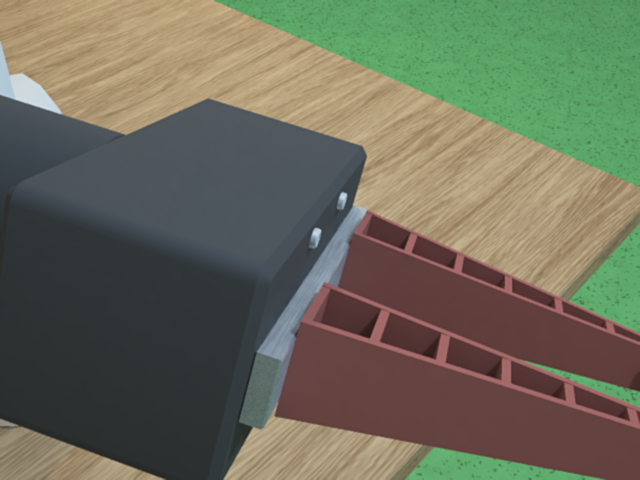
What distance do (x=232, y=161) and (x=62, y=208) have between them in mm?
61

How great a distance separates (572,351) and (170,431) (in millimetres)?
119

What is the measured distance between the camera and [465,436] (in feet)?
0.63

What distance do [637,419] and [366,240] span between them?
8.7cm

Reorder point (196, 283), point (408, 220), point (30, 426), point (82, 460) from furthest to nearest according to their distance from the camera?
point (408, 220) → point (82, 460) → point (30, 426) → point (196, 283)

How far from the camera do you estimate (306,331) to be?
18.3 cm

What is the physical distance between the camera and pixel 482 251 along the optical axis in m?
0.83

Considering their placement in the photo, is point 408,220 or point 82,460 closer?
point 82,460

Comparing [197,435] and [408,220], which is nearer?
[197,435]

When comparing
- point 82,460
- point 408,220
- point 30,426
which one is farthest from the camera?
point 408,220

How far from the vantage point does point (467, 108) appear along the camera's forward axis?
2.74m

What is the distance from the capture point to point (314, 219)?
202mm

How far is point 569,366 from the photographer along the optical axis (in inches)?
9.46

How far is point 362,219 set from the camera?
0.839ft

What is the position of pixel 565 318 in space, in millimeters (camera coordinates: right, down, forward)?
(68, 22, 236)

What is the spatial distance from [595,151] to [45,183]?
2.57m

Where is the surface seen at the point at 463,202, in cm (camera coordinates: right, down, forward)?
(15.0, -3.9, 88.6)

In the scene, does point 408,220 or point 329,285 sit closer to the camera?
point 329,285

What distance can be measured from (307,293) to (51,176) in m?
0.07

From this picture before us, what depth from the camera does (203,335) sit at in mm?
171

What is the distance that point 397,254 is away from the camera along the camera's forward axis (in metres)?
0.24

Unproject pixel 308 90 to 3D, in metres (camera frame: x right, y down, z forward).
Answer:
(-0.014, -0.185, 1.049)
